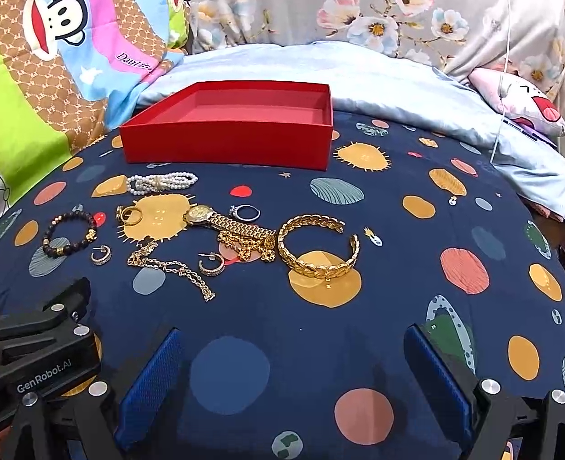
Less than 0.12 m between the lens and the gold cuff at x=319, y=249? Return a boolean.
False
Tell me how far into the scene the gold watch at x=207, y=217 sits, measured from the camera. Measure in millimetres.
213 mm.
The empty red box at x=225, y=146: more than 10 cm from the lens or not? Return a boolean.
True
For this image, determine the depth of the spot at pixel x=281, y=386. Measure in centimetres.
12.2 cm.
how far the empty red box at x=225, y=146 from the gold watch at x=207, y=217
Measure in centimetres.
9.8 cm.
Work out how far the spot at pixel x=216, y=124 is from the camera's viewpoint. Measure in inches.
10.2 in.
